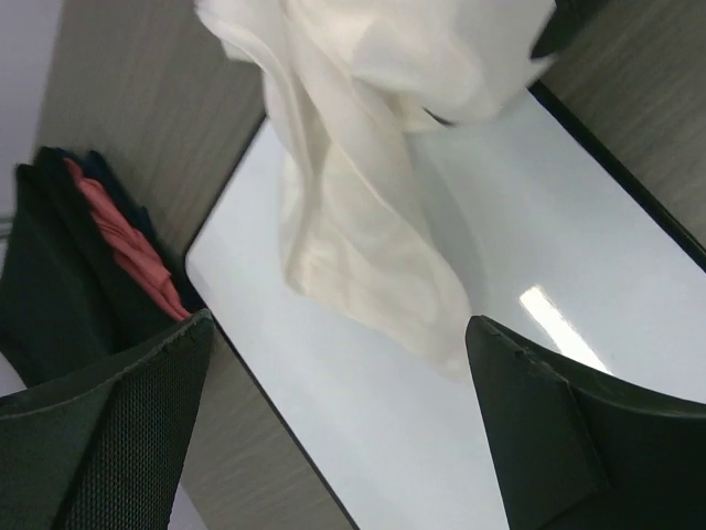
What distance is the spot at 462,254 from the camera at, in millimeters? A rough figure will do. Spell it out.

Two hundred thirty-five millimetres

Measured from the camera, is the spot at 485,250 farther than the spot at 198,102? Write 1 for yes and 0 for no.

0

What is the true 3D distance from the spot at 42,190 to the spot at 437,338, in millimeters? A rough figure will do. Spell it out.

Three hundred forty-six millimetres

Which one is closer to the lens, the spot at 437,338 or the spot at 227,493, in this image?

The spot at 437,338

